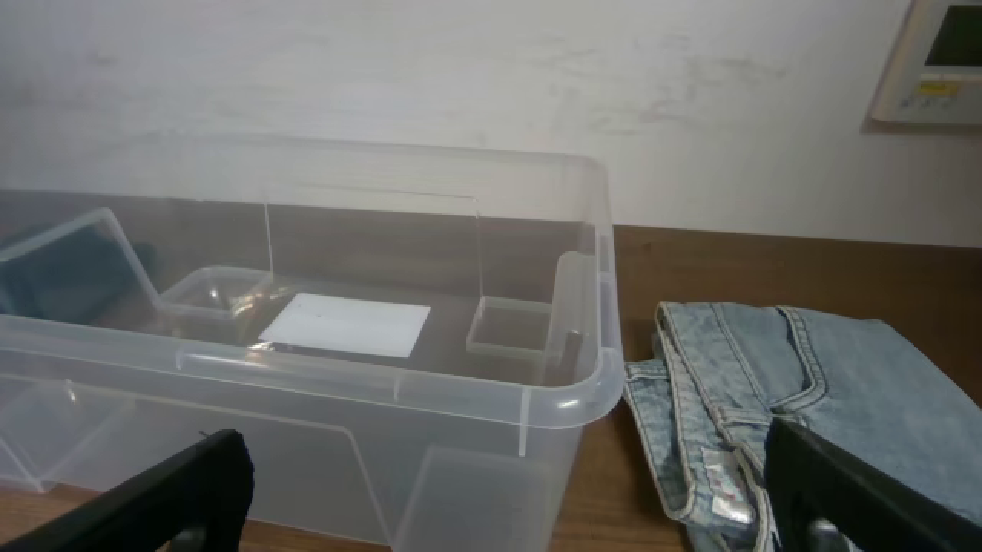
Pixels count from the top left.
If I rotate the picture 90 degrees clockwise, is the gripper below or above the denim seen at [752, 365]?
above
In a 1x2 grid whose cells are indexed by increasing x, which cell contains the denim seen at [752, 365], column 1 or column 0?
column 1
